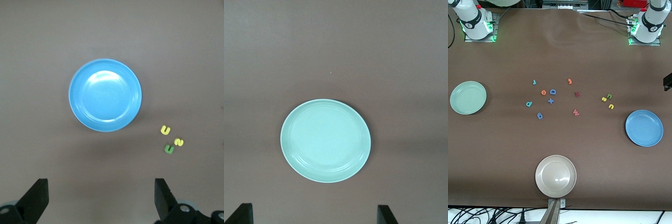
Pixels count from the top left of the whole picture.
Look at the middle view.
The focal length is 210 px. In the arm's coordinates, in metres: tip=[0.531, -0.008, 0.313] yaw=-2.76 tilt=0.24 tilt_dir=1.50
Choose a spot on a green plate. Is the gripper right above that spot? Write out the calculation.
Green plate: pixel (325, 140)
Going straight down, the gripper lands at: (339, 113)
Error right in the picture: about -0.031 m
Error up in the picture: about -0.064 m
Picture right, in the arm's axes = (cos(yaw), sin(yaw)) = (cos(-2.76), sin(-2.76)) = (-0.928, -0.372)
Picture up, in the arm's axes = (-sin(yaw), cos(yaw)) = (0.372, -0.928)
Move = error right * picture right + error up * picture up = -0.031 * (-0.928, -0.372) + (-0.064) * (0.372, -0.928) = (0.005, 0.071) m
New position = tip + move = (0.531, -0.008) + (0.005, 0.071) = (0.536, 0.063) m
Length of the move = sqrt(0.005^2 + 0.071^2) = 0.071 m
Lined up (within 0.02 m)? 0.071 >= 0.02, so no
